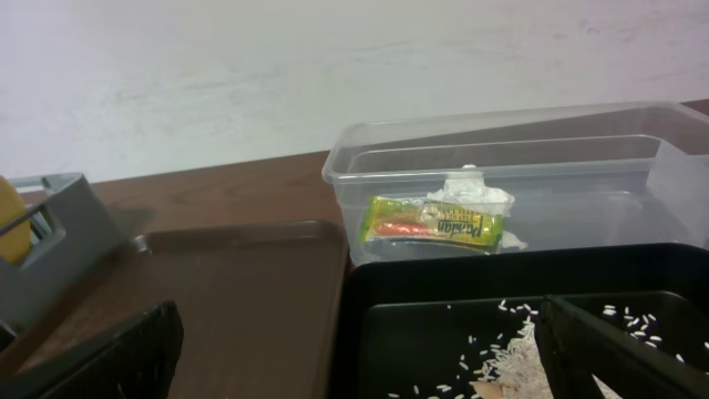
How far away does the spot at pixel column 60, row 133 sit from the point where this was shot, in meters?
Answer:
0.635
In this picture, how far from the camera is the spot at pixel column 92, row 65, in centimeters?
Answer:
57.6
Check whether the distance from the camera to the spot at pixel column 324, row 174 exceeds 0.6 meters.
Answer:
No.
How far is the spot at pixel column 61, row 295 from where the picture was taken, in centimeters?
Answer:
38.5
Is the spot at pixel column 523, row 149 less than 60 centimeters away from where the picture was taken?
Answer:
Yes.
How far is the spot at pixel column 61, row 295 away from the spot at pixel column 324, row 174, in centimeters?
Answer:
32.6
